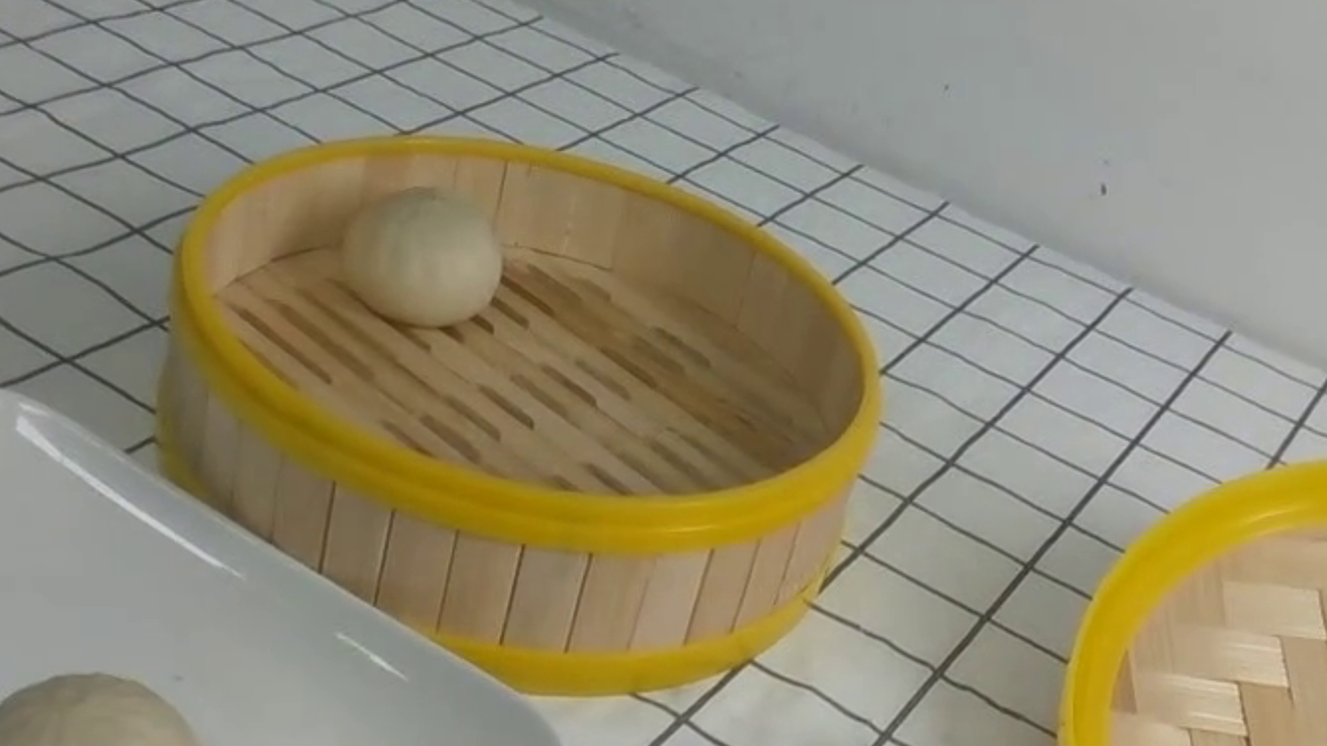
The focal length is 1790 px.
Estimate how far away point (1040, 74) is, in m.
0.818
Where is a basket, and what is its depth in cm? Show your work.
Location: (631, 453)
Edges: (192, 220), (829, 561)
Span in pixels = √((829 − 192)² + (561 − 220)²) = 723 px
Actual span ≈ 22.1 cm
Distance from the camera = focal length × actual span ÷ span in pixels = 1790 × 22.1 ÷ 723 = 54.7 cm
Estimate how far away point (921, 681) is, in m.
0.549
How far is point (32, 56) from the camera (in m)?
0.773
